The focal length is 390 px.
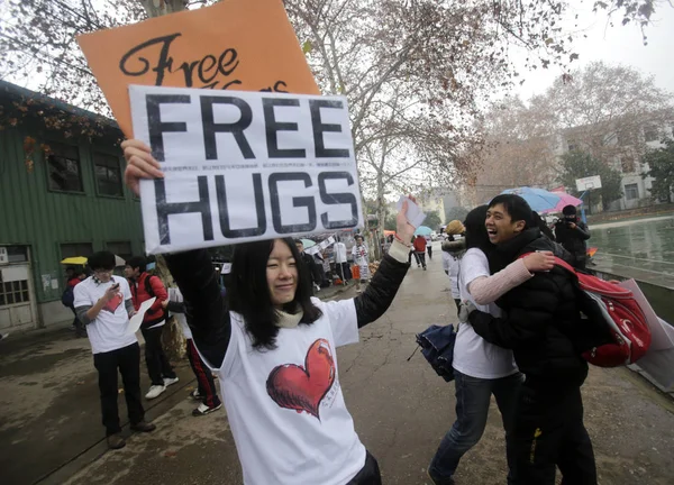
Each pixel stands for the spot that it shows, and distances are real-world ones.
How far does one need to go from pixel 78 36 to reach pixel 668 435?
14.4ft

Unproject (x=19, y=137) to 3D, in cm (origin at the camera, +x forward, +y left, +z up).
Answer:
(1155, 939, 311)

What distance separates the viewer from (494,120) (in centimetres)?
4291

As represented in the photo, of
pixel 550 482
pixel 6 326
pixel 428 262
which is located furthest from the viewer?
pixel 428 262

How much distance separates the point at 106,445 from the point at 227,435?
1.22 metres

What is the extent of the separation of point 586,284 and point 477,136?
14.9m

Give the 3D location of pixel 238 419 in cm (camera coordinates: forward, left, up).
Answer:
(139, 35, -63)

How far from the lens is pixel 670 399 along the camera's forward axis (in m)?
3.55

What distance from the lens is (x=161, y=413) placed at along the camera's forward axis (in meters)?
4.45

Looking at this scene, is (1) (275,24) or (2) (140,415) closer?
(1) (275,24)

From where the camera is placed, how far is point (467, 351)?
2.32 m

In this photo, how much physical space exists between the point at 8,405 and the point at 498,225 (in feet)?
21.2

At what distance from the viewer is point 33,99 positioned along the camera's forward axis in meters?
9.52

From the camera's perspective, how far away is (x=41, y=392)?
567 cm

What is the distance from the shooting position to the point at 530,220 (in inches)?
86.1

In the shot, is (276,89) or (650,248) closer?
(276,89)

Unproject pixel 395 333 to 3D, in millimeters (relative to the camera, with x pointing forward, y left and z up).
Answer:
(6918, -1046, -1623)

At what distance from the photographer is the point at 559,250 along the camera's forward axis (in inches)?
87.4

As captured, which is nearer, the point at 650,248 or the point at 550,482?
the point at 550,482

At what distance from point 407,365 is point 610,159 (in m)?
48.1

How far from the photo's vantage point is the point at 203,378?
4277 millimetres

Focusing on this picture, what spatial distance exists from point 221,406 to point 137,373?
3.26 ft

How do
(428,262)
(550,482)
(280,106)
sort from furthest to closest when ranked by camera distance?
(428,262), (550,482), (280,106)
